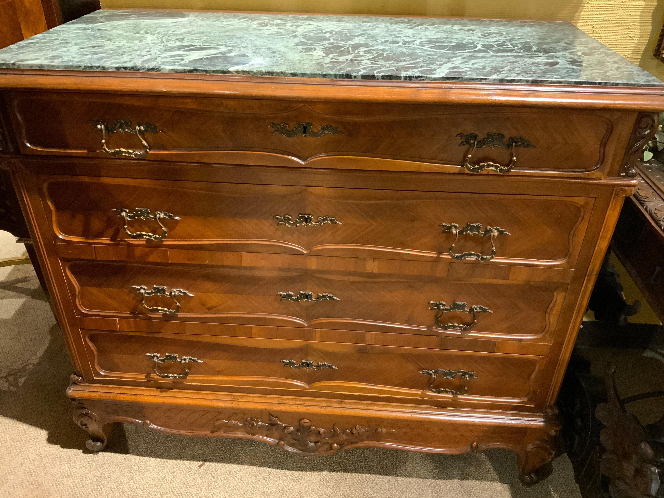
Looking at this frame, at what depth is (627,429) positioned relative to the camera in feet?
3.79

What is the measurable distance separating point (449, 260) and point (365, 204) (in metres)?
0.24

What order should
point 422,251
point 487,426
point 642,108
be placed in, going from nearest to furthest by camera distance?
point 642,108, point 422,251, point 487,426

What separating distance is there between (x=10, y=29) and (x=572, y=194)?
1538 mm

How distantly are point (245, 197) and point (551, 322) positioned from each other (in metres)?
0.79

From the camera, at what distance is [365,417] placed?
53.5 inches

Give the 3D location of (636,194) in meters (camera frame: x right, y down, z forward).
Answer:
(0.75, -0.13, 1.21)

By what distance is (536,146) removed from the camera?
0.98 meters

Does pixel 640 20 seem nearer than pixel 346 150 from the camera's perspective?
No

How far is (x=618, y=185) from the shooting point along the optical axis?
100cm

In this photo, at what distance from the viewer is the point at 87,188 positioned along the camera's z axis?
3.66 feet

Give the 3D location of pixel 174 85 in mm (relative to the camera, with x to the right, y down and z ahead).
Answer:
(-303, -313, 945)

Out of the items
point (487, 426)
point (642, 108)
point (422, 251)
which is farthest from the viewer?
point (487, 426)

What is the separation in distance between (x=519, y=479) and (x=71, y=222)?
4.69ft

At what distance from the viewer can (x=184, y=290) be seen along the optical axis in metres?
1.25

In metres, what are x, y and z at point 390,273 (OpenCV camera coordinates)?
(0.14, 0.06, 1.17)

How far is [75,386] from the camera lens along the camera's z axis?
55.7 inches

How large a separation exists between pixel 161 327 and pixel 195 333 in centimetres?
9

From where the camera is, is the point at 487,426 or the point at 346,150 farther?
the point at 487,426

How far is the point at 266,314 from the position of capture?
4.15 feet

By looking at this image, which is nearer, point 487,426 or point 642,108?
point 642,108

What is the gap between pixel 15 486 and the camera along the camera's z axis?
1.44 meters

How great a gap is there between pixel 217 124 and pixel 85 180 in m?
0.35
